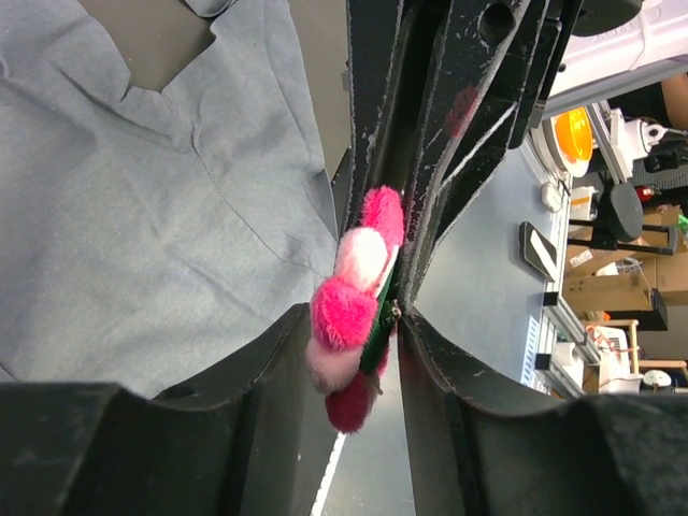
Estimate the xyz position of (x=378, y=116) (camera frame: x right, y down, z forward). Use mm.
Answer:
(8, -39, 114)

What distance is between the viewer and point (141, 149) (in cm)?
29.0

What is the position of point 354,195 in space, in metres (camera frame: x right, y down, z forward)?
(0.001, -0.018, 0.120)

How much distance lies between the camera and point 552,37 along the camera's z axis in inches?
4.87

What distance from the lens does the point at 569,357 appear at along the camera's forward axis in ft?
2.65

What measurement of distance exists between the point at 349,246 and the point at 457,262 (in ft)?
1.67

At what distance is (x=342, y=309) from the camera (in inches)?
3.72

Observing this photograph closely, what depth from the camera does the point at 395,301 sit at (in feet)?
0.39

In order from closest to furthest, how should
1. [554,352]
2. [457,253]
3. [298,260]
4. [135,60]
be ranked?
[135,60] < [298,260] < [457,253] < [554,352]

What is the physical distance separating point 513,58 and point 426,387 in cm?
10.1

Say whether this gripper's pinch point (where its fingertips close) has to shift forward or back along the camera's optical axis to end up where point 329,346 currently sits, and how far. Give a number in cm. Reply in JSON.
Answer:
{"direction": "back", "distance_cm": 5.2}

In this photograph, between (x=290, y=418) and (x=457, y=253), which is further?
(x=457, y=253)

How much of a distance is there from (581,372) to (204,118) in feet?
2.83

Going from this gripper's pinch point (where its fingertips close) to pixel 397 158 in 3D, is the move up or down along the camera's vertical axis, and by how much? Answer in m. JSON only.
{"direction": "up", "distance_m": 0.047}

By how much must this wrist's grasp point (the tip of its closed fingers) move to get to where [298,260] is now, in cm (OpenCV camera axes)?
(-4.6, -1.7, 22.4)

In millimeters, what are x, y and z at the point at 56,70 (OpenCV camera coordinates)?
(-175, -112, 247)

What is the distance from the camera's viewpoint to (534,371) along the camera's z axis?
0.72m

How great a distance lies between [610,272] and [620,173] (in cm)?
198.1

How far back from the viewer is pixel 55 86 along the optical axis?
0.24 metres

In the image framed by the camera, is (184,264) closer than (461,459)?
No

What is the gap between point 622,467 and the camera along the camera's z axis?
0.03 metres

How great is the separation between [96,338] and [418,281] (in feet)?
0.75

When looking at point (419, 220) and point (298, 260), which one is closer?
point (419, 220)

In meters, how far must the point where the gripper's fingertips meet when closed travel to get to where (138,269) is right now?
0.19

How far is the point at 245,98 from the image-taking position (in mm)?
354

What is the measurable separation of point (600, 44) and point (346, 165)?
0.821ft

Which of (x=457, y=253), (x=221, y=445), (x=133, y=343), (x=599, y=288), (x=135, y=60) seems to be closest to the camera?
(x=221, y=445)
